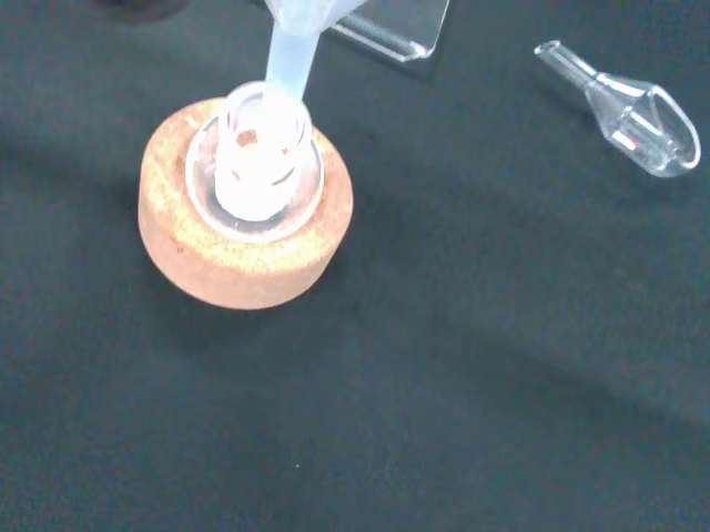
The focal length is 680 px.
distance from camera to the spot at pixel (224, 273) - 236 millimeters.
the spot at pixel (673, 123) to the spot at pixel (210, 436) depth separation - 141 millimeters.
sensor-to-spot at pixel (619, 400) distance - 297 millimeters.
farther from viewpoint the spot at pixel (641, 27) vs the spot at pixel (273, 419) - The spot at pixel (641, 27).
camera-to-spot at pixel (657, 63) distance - 425 millimeters.
